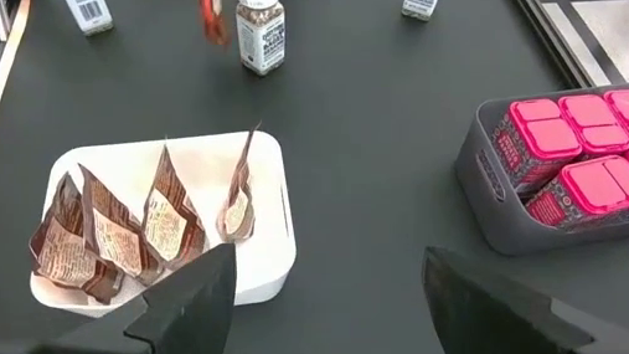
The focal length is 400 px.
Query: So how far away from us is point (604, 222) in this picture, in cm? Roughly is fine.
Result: about 36 cm
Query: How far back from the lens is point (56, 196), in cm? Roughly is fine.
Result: about 26 cm
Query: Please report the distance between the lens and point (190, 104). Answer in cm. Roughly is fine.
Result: about 48 cm
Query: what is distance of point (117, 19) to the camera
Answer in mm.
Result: about 549 mm
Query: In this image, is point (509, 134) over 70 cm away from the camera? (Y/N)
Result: N
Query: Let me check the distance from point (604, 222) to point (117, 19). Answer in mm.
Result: about 620 mm
